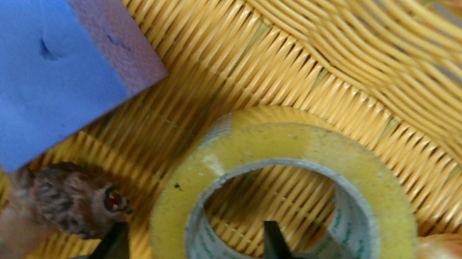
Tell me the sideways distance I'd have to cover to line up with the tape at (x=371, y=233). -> right: 7.5 cm
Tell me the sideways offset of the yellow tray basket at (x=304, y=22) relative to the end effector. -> right: 5.0 cm
